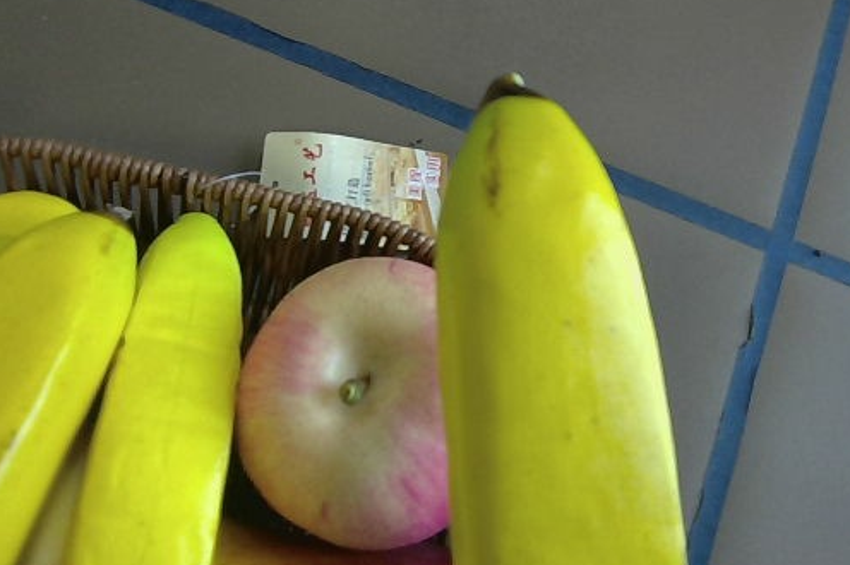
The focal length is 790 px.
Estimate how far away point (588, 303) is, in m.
0.109
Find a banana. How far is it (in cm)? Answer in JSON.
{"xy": [568, 528], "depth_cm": 10.1}
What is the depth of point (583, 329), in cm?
10.7
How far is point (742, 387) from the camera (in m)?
0.320
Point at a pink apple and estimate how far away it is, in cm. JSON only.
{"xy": [340, 422], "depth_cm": 21.1}
